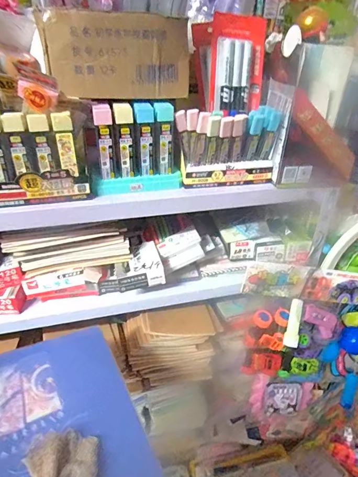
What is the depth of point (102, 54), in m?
0.43
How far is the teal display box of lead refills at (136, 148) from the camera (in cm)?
50.3
